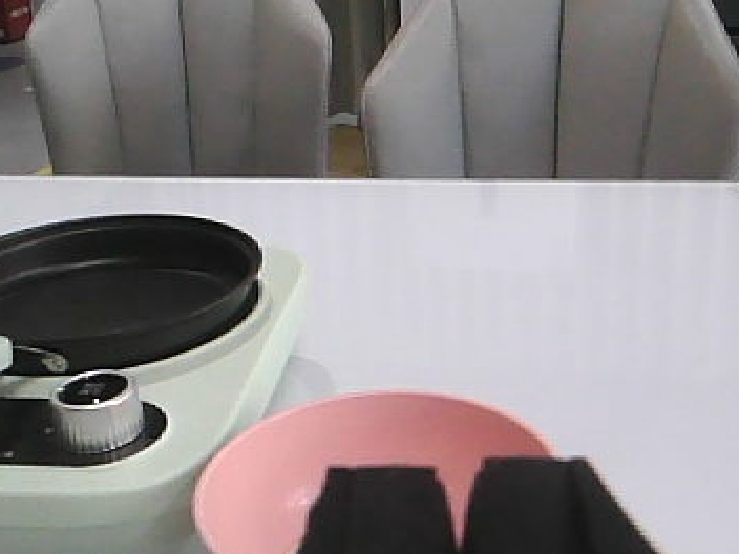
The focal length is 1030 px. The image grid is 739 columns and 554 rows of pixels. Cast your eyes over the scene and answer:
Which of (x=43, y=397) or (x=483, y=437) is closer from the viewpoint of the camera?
(x=483, y=437)

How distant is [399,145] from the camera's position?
4.220 ft

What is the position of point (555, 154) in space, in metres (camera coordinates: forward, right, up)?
(1.343, 0.244, 0.162)

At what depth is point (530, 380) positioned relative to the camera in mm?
561

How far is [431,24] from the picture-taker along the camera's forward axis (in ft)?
4.282

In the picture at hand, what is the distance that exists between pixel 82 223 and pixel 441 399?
10.54 inches

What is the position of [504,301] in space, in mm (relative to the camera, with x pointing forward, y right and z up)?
(660, 87, -16)

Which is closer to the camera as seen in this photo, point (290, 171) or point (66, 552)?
point (66, 552)

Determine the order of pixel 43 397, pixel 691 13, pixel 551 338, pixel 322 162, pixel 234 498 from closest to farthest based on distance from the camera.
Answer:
pixel 234 498, pixel 43 397, pixel 551 338, pixel 691 13, pixel 322 162

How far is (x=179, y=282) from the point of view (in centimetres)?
56.3

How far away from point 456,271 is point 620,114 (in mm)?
663

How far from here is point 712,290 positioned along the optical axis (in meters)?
0.661

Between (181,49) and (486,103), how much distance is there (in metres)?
0.696

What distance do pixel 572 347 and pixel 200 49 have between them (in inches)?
52.90

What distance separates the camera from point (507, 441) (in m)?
0.406

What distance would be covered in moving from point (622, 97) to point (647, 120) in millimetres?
44

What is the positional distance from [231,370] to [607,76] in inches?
37.53

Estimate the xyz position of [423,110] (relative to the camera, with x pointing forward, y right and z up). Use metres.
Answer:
(1.298, 0.068, 0.211)

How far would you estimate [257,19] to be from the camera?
175.7 centimetres

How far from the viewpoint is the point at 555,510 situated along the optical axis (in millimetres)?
106

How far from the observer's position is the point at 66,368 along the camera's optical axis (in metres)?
0.458

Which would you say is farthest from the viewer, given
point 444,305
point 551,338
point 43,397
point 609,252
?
point 609,252

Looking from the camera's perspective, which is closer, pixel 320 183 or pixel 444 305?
pixel 444 305
